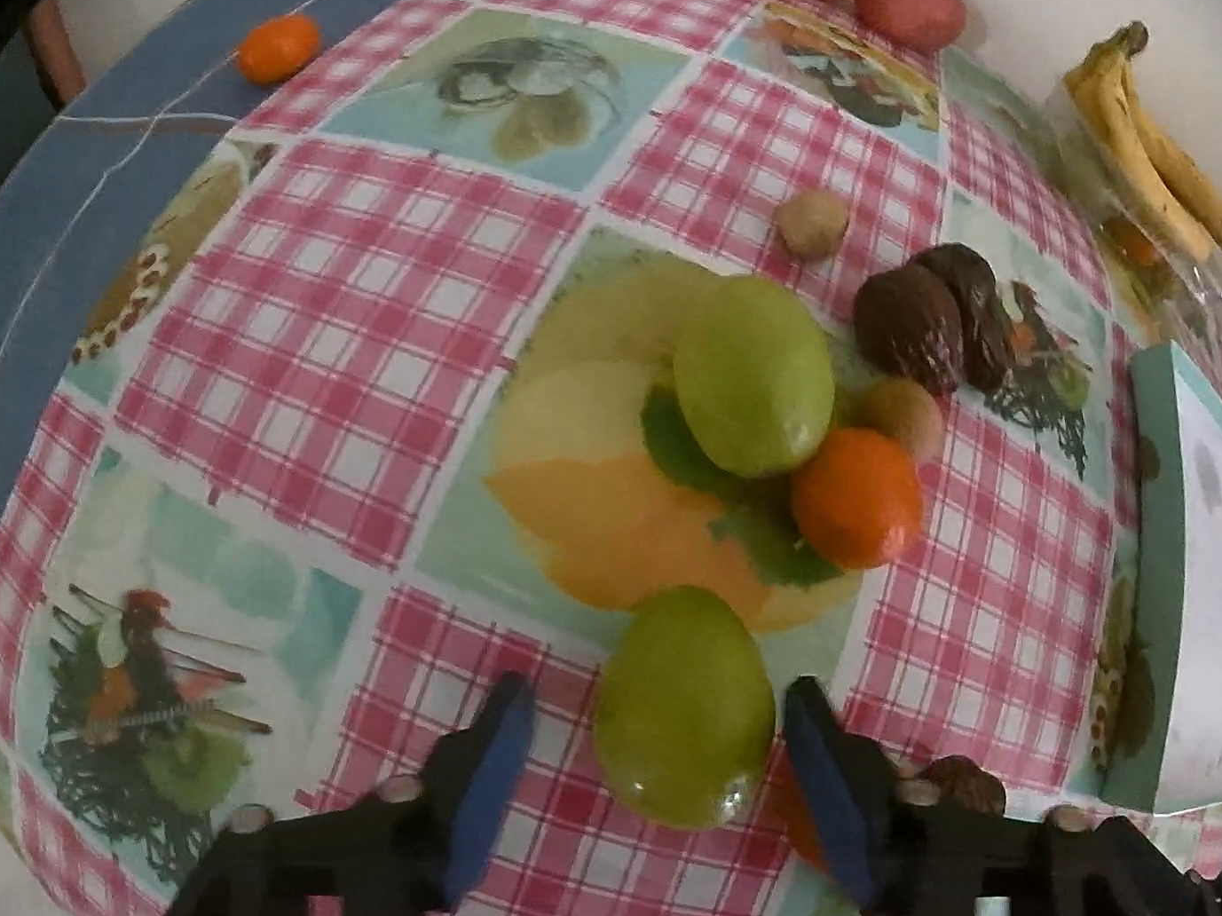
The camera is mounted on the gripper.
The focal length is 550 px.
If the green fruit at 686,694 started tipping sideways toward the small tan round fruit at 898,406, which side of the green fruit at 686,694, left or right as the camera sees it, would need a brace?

right

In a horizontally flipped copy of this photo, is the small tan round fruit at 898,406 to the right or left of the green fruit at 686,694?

left

